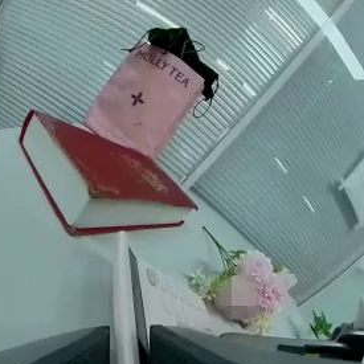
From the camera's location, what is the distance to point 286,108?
31.64 inches

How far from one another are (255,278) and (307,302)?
1.322 metres

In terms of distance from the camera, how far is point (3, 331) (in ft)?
0.193

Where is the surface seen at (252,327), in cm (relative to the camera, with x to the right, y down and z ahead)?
(11.9, 21.1, 25.6)

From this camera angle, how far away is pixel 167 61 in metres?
0.479

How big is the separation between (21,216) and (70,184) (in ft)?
0.173

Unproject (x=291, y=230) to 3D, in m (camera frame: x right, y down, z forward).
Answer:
(0.551, 0.216, 0.959)

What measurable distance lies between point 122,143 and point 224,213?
0.569m

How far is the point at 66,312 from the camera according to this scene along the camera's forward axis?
0.323 ft

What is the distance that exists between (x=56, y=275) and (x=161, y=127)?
17.54 inches

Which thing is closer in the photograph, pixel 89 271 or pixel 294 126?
pixel 89 271

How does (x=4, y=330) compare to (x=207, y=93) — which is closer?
(x=4, y=330)

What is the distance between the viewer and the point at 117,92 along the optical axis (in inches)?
19.44

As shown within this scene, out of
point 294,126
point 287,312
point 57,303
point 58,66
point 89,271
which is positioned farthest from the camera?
point 294,126

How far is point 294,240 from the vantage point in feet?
3.202

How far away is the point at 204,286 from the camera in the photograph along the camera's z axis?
9.44 inches

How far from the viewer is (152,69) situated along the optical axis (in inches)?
19.06
